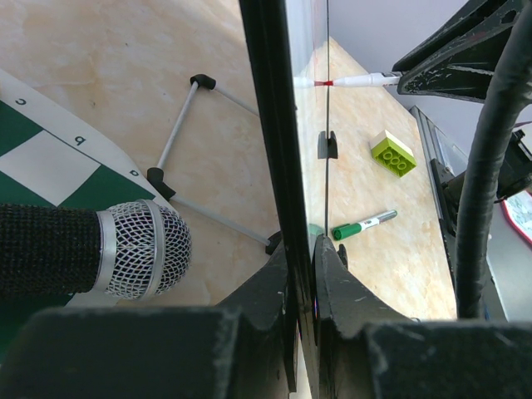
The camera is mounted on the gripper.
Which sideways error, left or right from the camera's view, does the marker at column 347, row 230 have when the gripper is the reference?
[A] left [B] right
B
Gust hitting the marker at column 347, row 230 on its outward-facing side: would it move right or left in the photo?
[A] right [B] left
B
